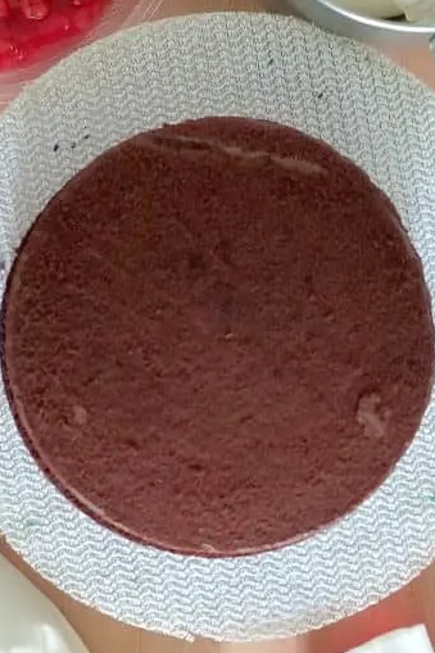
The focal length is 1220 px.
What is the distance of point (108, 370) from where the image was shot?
2.58 ft

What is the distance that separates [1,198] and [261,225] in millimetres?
174

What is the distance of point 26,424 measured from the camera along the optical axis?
0.80 m

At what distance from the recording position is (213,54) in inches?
32.2

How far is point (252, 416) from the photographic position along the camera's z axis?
0.80 m

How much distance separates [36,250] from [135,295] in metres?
0.07

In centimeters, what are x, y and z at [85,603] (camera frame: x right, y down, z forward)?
(-9, 19, 85)

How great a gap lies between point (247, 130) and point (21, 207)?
6.3 inches

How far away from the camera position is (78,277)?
78 cm

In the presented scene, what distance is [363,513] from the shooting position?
0.86 m

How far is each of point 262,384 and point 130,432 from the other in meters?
0.09

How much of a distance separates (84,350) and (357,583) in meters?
0.26

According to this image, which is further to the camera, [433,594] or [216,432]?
[433,594]

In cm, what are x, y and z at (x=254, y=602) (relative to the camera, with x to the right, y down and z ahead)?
(3, 19, 86)

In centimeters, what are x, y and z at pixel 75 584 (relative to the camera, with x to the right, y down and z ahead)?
(-10, 17, 84)

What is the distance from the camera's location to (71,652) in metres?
0.88

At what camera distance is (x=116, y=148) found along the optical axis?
79 centimetres

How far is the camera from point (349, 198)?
0.80m

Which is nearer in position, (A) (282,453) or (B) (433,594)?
(A) (282,453)

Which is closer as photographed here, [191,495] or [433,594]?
[191,495]

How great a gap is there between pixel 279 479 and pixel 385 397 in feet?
0.29
